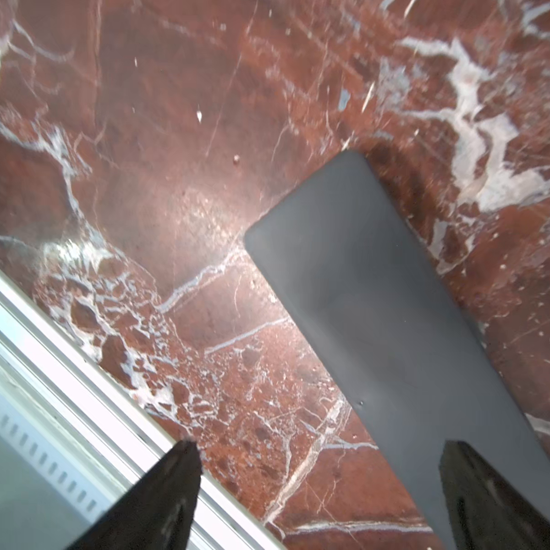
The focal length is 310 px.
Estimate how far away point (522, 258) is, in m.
0.147
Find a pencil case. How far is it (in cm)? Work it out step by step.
Position in the image: (389, 310)
Opposite edges: (353, 408), (473, 329)
Size in pixels = √((473 − 353)² + (408 − 329)²) = 144 px
Physical size ≈ 6.7 cm
Distance from the camera = focal length × physical size ÷ size in pixels = 310 × 6.7 ÷ 144 = 14.4 cm
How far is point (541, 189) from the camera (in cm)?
13.8
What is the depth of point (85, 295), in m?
0.212
